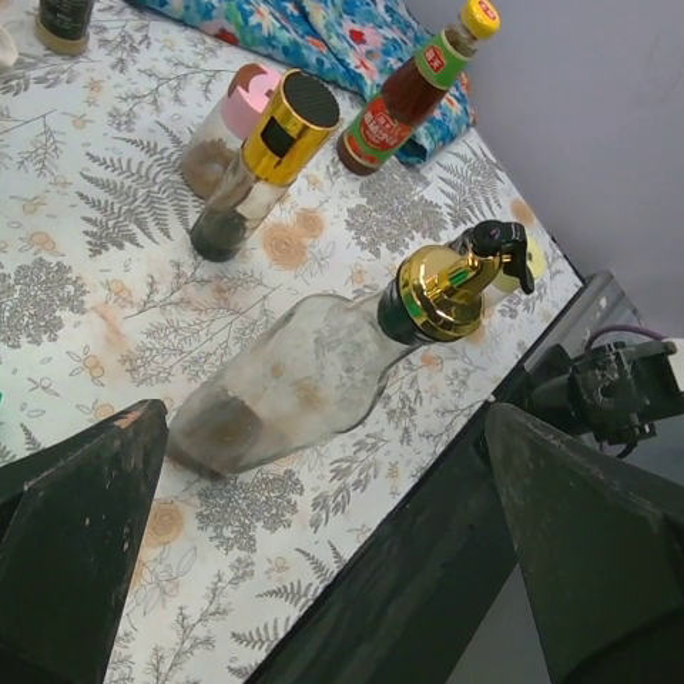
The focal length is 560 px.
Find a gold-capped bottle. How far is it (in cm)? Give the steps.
Position in the image: (308, 381)
Endpoints: (311, 296), (383, 389)
Size in the image = sqrt((383 - 311)**2 + (389 - 296)**2) = 118 px
Real size ~ 5.3 cm
Depth = focal length * real size / size in the image = 560 * 5.3 / 118 = 25.2 cm
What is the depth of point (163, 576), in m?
0.358
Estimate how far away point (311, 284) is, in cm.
49.8
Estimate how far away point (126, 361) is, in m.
0.391
